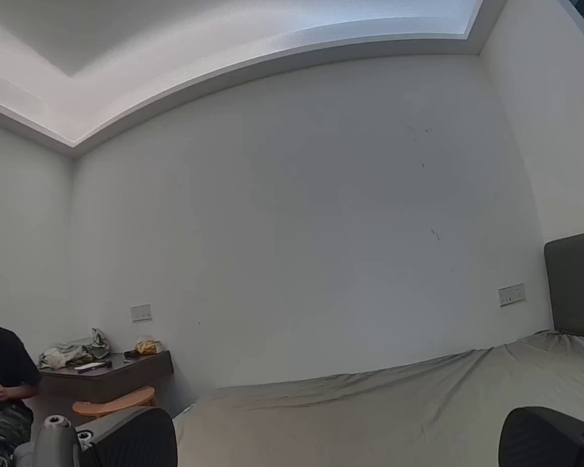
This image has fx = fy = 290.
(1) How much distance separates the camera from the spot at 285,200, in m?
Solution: approximately 1.558 m
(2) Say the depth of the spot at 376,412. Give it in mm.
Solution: approximately 835 mm
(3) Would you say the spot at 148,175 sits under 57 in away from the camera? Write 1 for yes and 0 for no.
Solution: 0
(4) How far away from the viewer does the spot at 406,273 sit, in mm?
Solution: approximately 1353 mm
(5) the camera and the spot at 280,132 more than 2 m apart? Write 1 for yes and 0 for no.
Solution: 0
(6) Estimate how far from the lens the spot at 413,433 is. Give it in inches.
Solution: approximately 25.1 in
